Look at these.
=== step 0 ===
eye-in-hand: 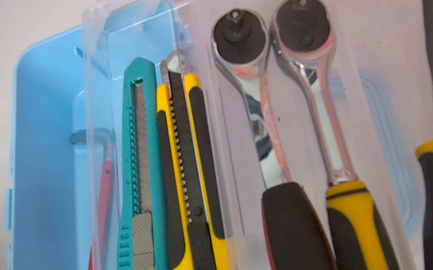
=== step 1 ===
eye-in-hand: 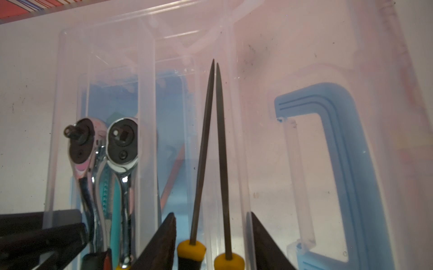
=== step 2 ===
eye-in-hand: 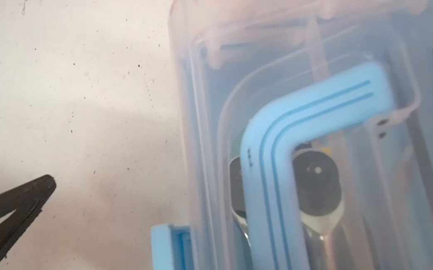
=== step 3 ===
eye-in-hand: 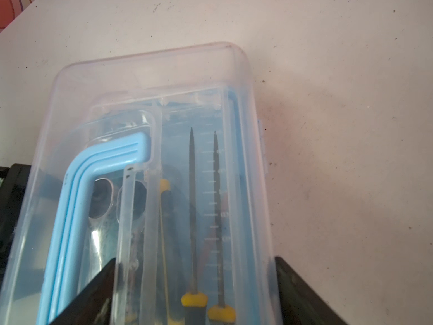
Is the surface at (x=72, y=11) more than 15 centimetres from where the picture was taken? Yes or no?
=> yes
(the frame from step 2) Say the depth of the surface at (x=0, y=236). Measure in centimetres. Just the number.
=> 14.1
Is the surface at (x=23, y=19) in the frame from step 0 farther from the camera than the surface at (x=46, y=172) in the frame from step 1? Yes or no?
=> yes
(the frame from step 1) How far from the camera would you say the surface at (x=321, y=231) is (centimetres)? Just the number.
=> 20.3
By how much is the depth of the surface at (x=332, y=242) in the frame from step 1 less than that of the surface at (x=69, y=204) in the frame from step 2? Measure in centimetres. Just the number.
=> 4.7
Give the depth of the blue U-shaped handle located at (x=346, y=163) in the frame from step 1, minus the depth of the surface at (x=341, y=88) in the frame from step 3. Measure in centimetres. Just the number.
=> -3.9
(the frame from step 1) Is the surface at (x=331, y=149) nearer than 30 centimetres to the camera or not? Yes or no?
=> yes
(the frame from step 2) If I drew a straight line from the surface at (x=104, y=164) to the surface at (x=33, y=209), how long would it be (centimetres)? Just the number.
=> 10.5
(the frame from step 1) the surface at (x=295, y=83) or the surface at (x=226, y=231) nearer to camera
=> surface at (x=226, y=231)
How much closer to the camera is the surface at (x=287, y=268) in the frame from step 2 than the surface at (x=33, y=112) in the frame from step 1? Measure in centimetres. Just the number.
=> 21.7
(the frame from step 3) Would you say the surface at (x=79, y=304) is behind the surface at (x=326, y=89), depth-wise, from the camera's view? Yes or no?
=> no
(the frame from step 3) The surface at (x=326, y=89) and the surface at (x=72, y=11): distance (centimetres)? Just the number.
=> 49.6
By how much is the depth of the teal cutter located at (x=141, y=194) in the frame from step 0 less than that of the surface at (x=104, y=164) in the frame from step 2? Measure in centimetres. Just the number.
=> 6.9
